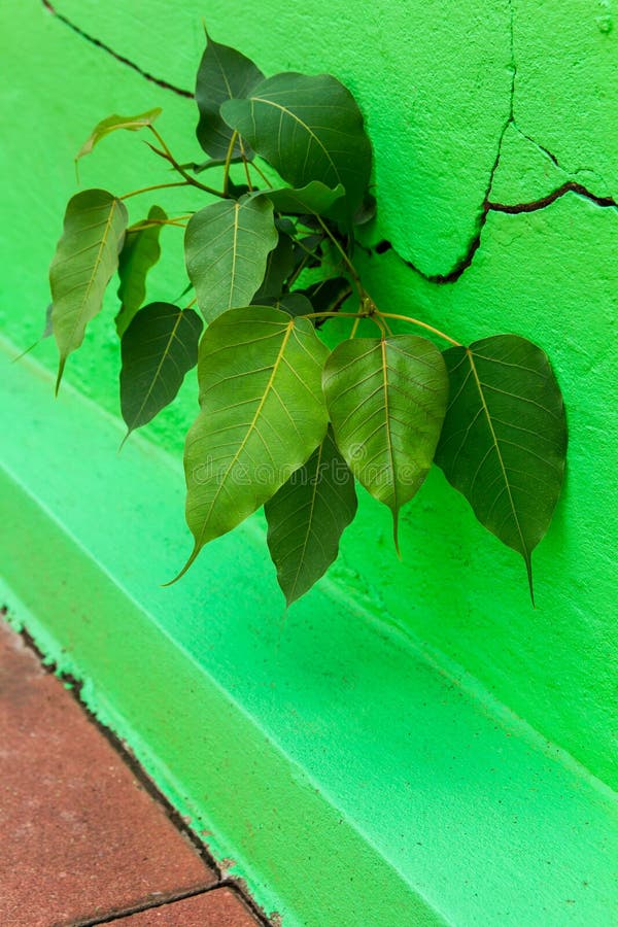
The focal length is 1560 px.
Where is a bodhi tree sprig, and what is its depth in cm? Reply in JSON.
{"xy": [280, 347], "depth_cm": 70.0}
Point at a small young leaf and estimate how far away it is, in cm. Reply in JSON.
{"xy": [250, 415], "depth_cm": 69.3}
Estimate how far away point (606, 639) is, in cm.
73.5
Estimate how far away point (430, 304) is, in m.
0.803
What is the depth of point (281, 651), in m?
0.855
